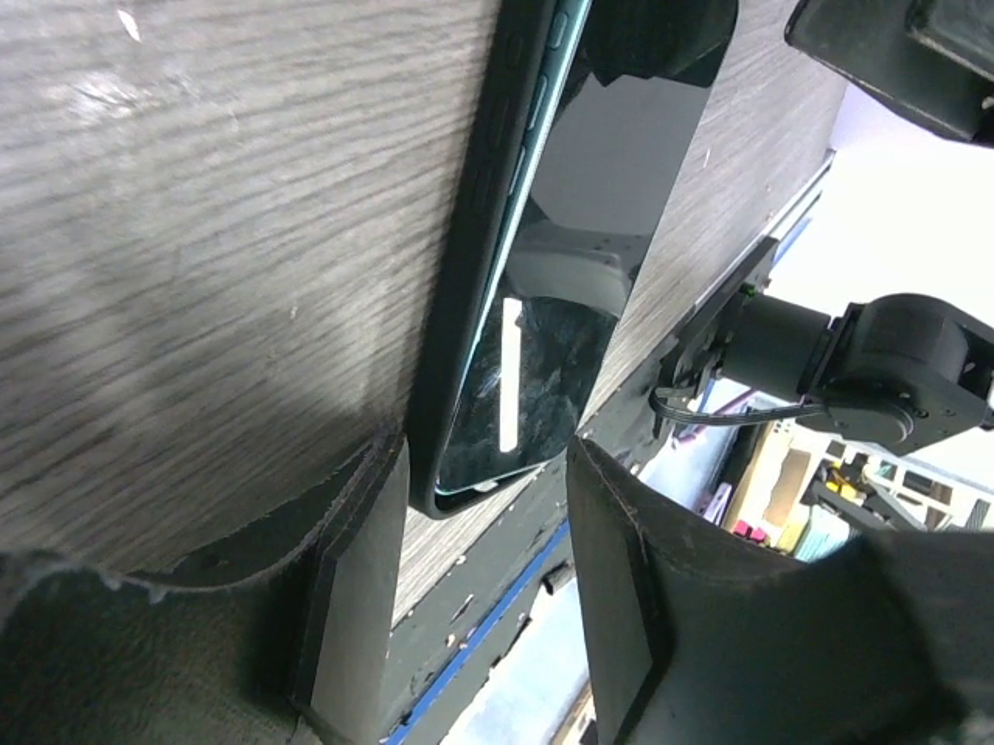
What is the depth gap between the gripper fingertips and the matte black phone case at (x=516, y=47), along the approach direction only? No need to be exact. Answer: About 2 in
